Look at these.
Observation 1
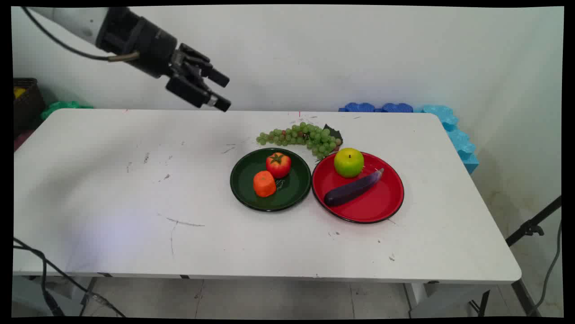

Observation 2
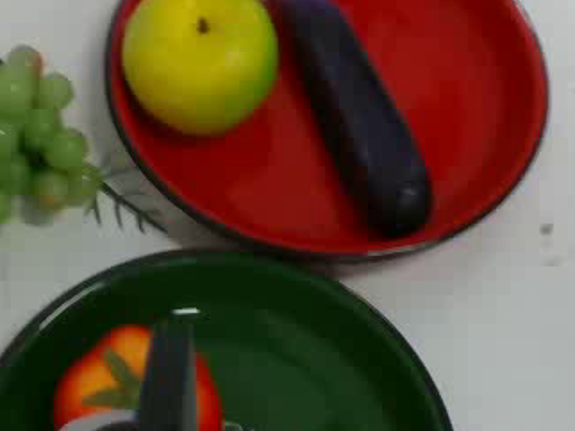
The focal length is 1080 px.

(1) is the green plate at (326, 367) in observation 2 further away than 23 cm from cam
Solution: yes
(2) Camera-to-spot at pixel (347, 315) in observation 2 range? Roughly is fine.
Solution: 51 cm
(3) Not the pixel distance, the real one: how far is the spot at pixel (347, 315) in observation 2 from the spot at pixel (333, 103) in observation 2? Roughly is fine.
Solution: 12 cm
